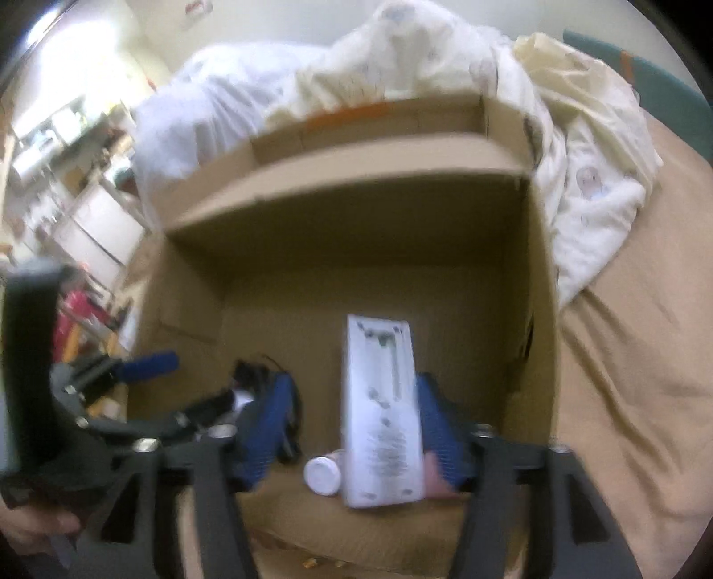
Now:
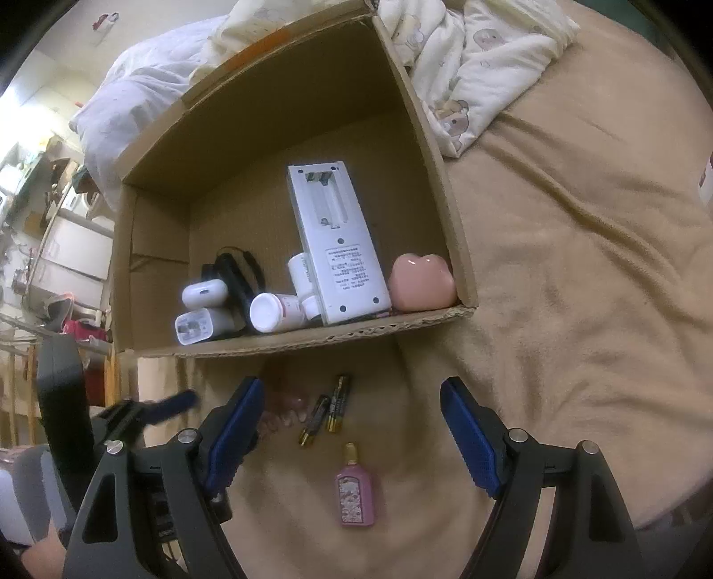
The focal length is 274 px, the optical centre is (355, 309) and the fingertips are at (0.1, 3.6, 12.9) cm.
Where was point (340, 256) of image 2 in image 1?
[381, 439]
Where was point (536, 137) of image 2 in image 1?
[608, 324]
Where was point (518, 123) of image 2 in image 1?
[598, 303]
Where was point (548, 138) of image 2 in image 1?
[619, 328]
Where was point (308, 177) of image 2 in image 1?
[367, 333]
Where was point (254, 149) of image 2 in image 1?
[321, 256]
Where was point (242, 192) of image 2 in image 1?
[294, 296]
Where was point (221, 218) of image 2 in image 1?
[265, 313]
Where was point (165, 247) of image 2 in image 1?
[196, 322]
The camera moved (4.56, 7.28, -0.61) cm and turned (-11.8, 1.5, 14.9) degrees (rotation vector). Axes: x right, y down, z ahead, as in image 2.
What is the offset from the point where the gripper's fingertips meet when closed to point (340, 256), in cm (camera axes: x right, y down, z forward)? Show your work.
Same point in image 1: (381, 439)
Lens distortion: too large to triangulate
Estimated depth: about 17.5 cm
Right of the camera = (x - centre x) * depth / focal length = (340 - 355) * 17.5 / 274 = -1.0 cm
Down from the camera = (y - centre y) * depth / focal length = (256 - 309) * 17.5 / 274 = -3.4 cm
From the fingertips = (right, down, depth) - fingertips = (-1.0, -3.4, 17.5) - (0.1, 3.6, 12.9) = (-1.1, -7.0, 4.6) cm
Would closing now pinch that exact spot? no
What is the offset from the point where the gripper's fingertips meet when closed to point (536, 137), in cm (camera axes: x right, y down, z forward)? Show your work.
Same point in image 1: (608, 324)
Lens distortion: too large to triangulate
Estimated depth: about 16.1 cm
Right of the camera: about 15.4 cm
Down from the camera: about -14.7 cm
From the fingertips = (right, down, depth) - fingertips = (15.4, -14.7, 16.1) - (0.1, 3.6, 12.9) = (15.3, -18.3, 3.2) cm
Would closing now pinch that exact spot? no
